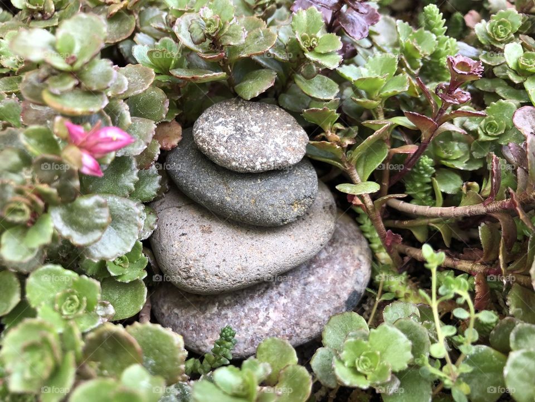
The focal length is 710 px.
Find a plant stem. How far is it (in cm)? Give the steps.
Pixel: (372, 213)
Endpoints: (342, 154), (399, 266)
Apparent size = sqrt((399 - 342)^2 + (266 - 154)^2) = 126 px
Physical size ≈ 5.4 cm
Depth = focal length * physical size / apparent size = 710 * 5.4 / 126 = 30.4 cm
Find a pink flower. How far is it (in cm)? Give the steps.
Pixel: (96, 144)
Endpoints: (71, 143), (134, 139)
Apparent size = sqrt((134 - 71)^2 + (143 - 139)^2) = 63 px
Physical size ≈ 2.0 cm
Depth = focal length * physical size / apparent size = 710 * 2.0 / 63 = 22.5 cm
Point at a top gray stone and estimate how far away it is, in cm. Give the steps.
Pixel: (250, 137)
Endpoints: (193, 128), (306, 144)
Apparent size = sqrt((306 - 193)^2 + (144 - 128)^2) = 114 px
Physical size ≈ 4.6 cm
Depth = focal length * physical size / apparent size = 710 * 4.6 / 114 = 28.6 cm
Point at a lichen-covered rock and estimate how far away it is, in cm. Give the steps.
Pixel: (275, 298)
Endpoints: (161, 324), (369, 268)
Apparent size = sqrt((369 - 161)^2 + (324 - 268)^2) = 215 px
Physical size ≈ 9.1 cm
Depth = focal length * physical size / apparent size = 710 * 9.1 / 215 = 30.1 cm
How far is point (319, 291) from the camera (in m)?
0.30
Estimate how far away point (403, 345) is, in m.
0.24
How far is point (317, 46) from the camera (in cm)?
28.6
